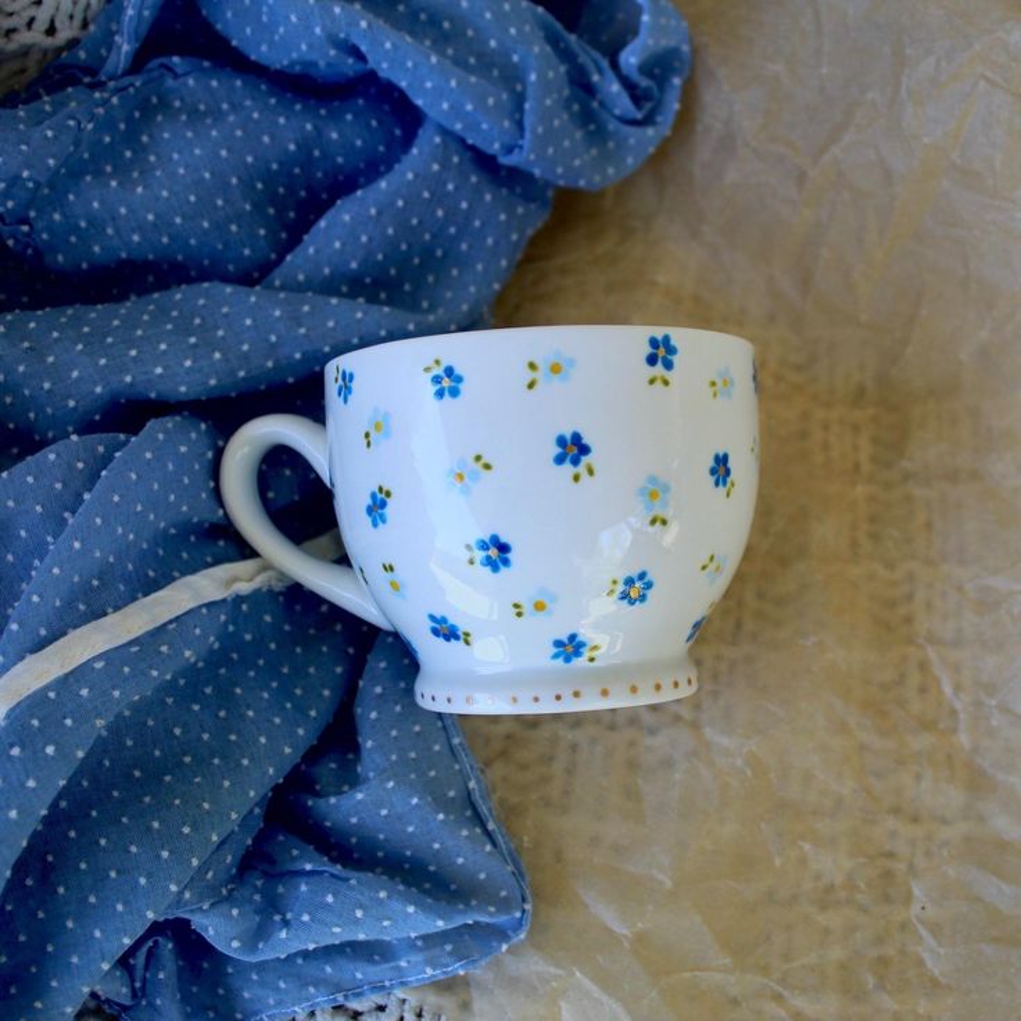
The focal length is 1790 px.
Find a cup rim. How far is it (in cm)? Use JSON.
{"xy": [523, 332], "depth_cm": 38.3}
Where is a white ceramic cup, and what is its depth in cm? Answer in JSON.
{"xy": [529, 505], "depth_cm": 38.2}
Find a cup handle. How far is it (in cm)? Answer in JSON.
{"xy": [267, 532], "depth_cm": 43.6}
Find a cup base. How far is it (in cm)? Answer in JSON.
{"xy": [556, 690], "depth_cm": 40.5}
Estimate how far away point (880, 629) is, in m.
0.460
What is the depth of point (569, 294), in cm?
49.0
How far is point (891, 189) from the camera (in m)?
0.468
